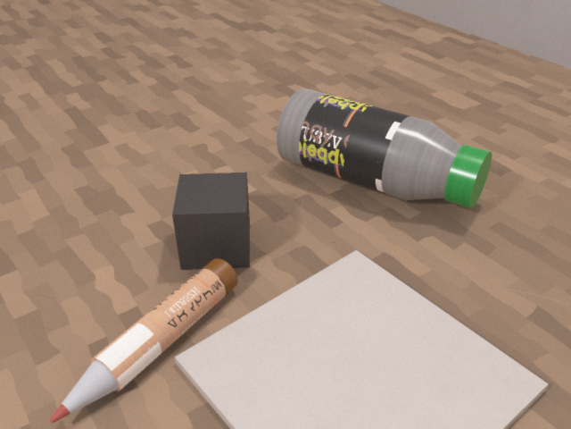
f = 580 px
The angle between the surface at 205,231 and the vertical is 0 degrees.
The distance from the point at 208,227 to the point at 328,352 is 3 inches.
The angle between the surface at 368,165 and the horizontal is 84 degrees.
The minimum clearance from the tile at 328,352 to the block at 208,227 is 1 inch.
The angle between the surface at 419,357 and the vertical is 90 degrees.
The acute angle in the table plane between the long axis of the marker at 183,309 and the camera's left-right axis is 54 degrees.
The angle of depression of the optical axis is 37 degrees.
